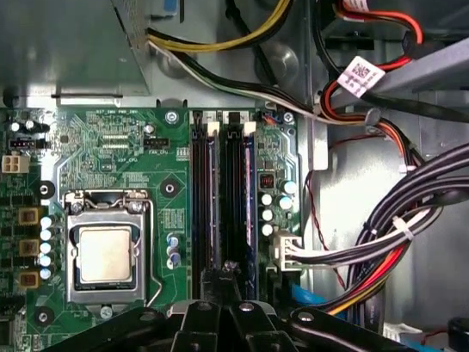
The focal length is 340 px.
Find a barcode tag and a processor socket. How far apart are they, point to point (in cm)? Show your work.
Barcode tag: pixel (361, 74), depth: about 14.1 cm
Processor socket: pixel (107, 254), depth: about 19.9 cm
Gap in the image plane: about 15.2 cm
Depth gap = 19.9 - 14.1 = 5.8 cm
Total distance = sqrt(gap in the image plane^2 + depth gap^2) = sqrt(15.2^2 + 5.8^2) = 16.3 cm
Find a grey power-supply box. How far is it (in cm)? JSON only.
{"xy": [9, 17], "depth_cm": 10.1}
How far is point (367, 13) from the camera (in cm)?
15.5
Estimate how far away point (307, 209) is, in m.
0.223
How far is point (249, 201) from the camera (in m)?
0.194
